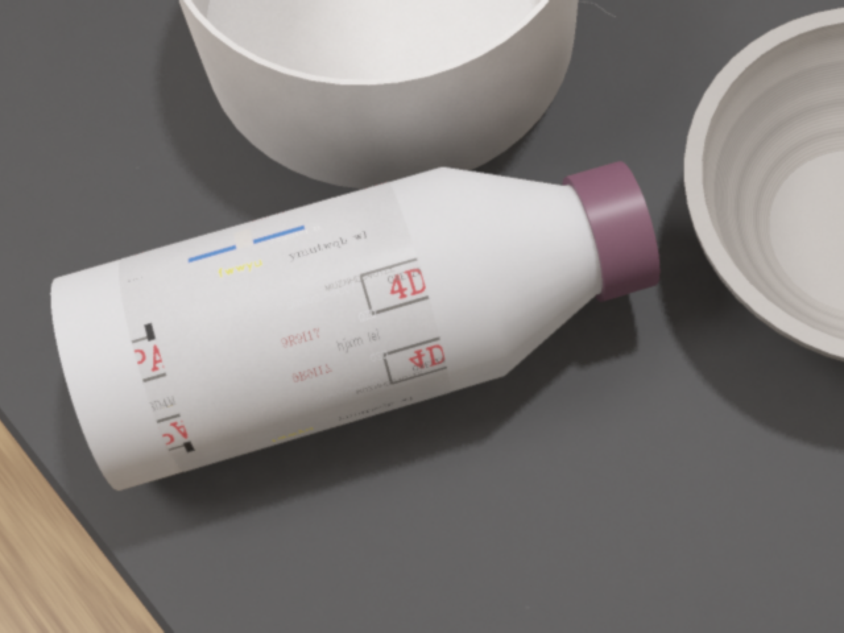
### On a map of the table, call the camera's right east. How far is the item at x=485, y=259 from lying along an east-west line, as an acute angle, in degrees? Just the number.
16

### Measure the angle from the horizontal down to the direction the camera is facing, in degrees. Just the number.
67

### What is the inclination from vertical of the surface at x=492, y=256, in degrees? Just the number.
59

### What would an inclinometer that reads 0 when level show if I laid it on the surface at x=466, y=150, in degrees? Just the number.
89

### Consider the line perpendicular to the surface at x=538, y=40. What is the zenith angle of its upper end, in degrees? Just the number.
90

